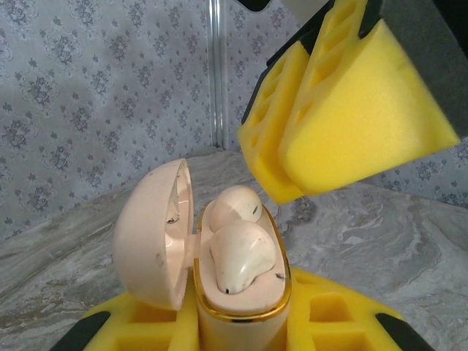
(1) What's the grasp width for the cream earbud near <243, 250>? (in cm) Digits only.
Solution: 1.4
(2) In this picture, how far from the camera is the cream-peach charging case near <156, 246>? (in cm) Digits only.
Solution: 5.5
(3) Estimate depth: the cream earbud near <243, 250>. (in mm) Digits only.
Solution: 61
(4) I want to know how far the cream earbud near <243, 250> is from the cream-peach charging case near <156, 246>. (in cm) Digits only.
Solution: 1.8
